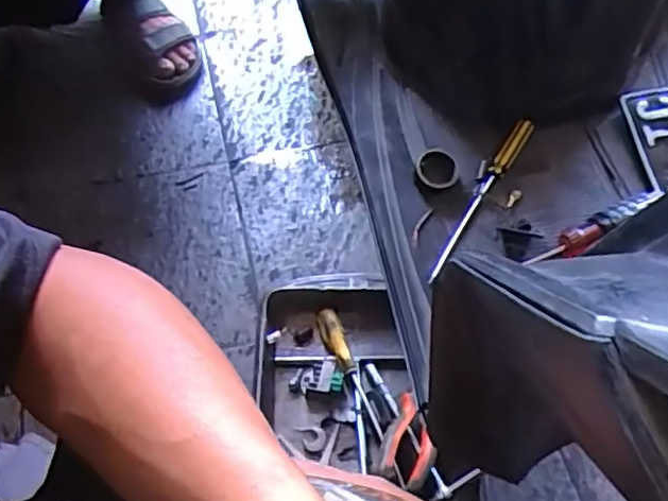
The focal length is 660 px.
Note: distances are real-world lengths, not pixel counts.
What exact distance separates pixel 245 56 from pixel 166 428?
0.922 metres

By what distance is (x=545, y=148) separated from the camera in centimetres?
62.2

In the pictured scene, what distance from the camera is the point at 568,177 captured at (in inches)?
23.85

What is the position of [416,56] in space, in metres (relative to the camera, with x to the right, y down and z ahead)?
(0.074, -0.173, 0.586)

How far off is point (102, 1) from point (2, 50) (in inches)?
6.91

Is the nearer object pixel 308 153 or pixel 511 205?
pixel 511 205

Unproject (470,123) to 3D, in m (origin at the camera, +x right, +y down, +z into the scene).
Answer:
(0.133, -0.123, 0.641)

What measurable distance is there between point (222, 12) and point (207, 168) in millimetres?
366

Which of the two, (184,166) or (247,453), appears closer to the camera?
(247,453)

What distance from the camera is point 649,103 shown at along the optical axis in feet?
2.084

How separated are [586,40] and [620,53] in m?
0.046

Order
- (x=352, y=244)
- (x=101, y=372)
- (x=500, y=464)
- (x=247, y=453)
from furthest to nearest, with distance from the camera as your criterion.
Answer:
(x=352, y=244) → (x=500, y=464) → (x=101, y=372) → (x=247, y=453)

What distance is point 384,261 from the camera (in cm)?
59.7

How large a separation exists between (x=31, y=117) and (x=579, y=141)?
822mm

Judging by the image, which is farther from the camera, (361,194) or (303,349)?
(361,194)

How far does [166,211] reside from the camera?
927mm

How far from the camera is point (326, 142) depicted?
99.4 cm

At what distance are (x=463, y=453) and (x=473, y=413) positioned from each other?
50mm

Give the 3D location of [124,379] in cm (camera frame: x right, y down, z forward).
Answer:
(-8.9, 5.5, 28.0)

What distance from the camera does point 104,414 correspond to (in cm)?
28.0

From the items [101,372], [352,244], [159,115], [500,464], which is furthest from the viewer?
[159,115]

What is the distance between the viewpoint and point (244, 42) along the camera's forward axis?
1.125 m

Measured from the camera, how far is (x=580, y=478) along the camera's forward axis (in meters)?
0.742
